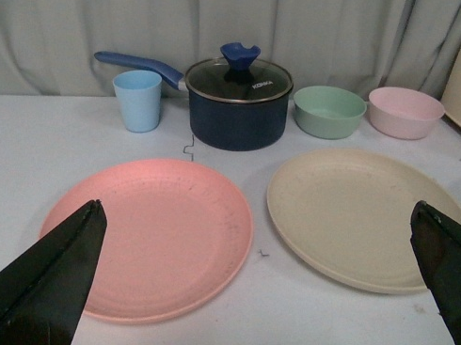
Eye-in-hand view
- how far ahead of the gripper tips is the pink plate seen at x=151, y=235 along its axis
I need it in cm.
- About 22.4 centimeters.
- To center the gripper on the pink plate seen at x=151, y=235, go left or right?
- Left.
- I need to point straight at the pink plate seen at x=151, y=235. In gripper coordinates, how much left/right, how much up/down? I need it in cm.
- Left: 8.0 centimeters; down: 24.8 centimeters.
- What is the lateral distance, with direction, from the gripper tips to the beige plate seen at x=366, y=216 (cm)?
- Right: 17.2 centimeters.
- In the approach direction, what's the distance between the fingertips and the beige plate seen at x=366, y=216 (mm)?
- About 255 millimeters.
